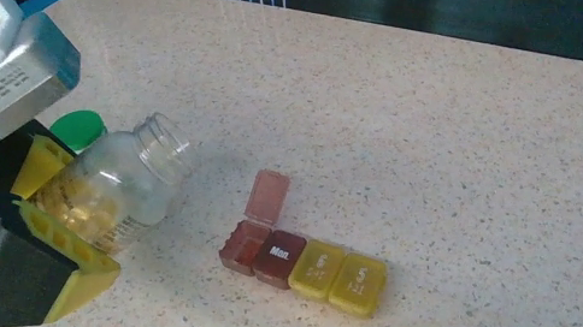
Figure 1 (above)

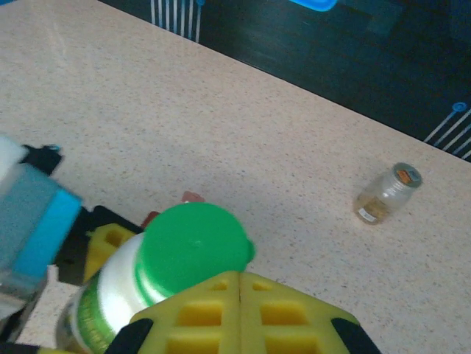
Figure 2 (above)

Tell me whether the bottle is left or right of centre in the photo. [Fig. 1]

Left

